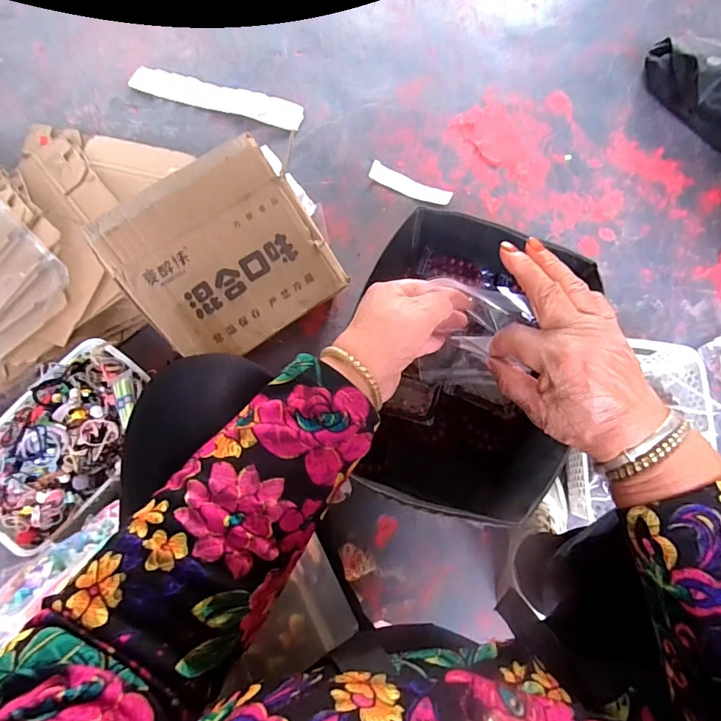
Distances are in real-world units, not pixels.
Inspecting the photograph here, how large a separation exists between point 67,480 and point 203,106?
79.0cm

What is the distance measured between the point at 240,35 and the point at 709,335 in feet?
3.828

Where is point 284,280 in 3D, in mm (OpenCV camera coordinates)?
(-116, -121, 685)

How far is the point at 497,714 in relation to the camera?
21.9cm

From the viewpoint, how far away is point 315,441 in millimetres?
268

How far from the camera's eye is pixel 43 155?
85.3 centimetres

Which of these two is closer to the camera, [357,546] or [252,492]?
[252,492]

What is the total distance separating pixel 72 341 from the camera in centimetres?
76.9

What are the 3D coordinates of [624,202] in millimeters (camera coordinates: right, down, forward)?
(538, -323, 923)

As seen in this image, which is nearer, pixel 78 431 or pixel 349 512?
pixel 78 431

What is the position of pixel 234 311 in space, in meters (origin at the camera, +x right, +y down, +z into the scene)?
(-0.186, -0.072, 0.667)

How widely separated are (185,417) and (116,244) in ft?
1.327

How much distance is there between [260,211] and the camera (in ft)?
2.206

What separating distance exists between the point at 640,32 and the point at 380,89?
2.112 feet

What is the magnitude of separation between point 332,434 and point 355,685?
0.423ft

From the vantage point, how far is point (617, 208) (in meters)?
0.920

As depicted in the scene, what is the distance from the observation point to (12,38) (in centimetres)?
104.6

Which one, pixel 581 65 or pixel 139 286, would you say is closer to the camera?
pixel 139 286

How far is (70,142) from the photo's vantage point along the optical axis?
865 millimetres

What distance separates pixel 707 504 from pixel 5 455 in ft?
2.636

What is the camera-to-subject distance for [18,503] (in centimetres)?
63.2

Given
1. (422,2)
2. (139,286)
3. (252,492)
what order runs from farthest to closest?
(422,2)
(139,286)
(252,492)

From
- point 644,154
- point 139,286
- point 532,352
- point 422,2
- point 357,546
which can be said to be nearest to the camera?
point 532,352
